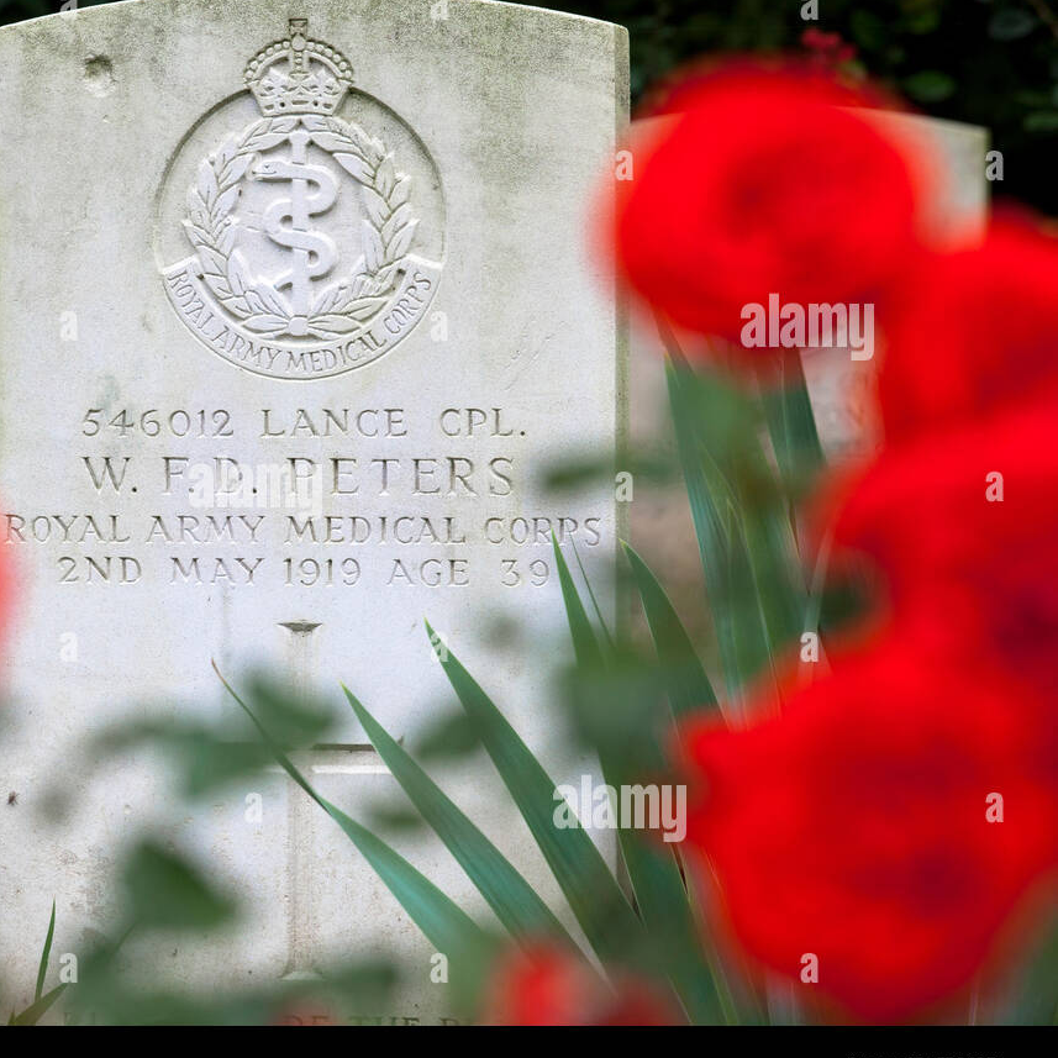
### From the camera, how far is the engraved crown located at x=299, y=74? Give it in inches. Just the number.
61.4

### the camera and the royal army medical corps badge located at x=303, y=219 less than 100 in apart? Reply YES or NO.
YES.

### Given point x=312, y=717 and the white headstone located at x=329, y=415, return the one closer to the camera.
point x=312, y=717

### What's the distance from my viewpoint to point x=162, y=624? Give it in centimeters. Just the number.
156.8

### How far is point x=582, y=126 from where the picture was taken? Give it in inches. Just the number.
61.2

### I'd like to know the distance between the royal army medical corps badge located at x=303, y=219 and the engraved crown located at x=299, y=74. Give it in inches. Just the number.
3.4

